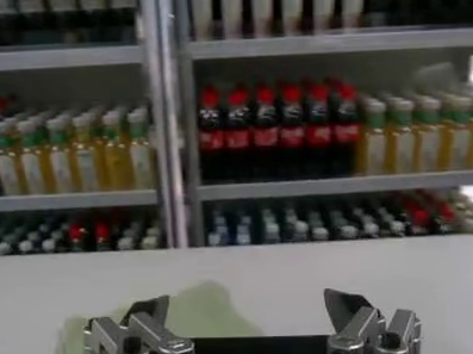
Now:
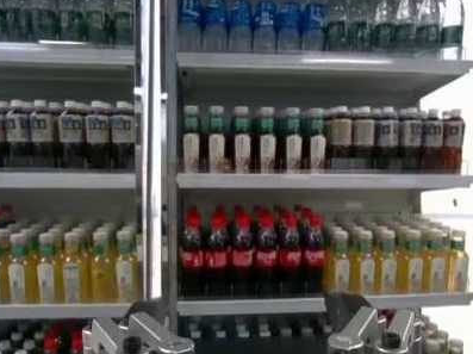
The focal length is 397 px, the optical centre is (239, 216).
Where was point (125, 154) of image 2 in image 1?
[128, 22]
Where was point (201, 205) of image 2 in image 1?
[219, 79]
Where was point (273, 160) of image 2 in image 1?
[299, 19]
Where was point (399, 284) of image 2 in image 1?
[441, 160]
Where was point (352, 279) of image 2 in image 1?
[387, 157]
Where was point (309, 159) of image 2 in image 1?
[341, 15]
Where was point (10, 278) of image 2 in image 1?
[25, 168]
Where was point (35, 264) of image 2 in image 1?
[48, 152]
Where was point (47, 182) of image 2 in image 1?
[45, 61]
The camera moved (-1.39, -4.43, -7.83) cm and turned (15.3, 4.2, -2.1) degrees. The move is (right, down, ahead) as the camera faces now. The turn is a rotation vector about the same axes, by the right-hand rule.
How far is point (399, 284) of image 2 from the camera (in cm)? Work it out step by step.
In image 1: (441, 160)
Lens distortion: small
Without the rotation = (441, 160) rotated by (-15.3, -4.2, 2.1) degrees = (406, 273)
Parallax in y = 273 - 284 = -11 px
Pixels from centre = 273 - 216 = 57 px
Depth = (focal length · move down - pixels from centre · move ahead) / parallax = (397 · (-4.43) - 57 · (-7.83)) / (-11) = (-1758.71 - (-446.31)) / (-11) = -1312.4 / (-11) = 119.3 cm
